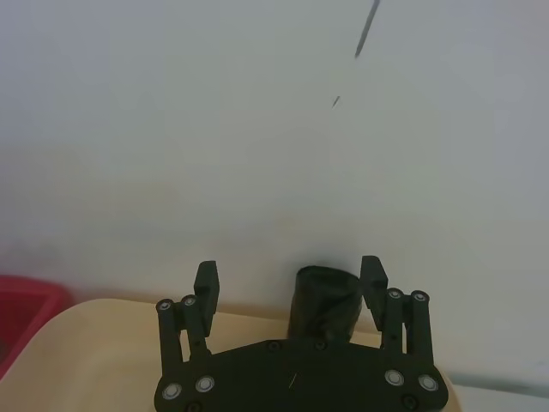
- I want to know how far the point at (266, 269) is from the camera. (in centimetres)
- Roughly 27.8 centimetres.
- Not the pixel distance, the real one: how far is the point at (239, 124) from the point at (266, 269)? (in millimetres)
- Roughly 138 millimetres.
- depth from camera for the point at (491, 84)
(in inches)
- Roughly 5.5 inches.
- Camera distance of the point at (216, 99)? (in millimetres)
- Roughly 172 millimetres.
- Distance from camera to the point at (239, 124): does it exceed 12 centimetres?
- Yes.
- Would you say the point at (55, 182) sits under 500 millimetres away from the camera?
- Yes.
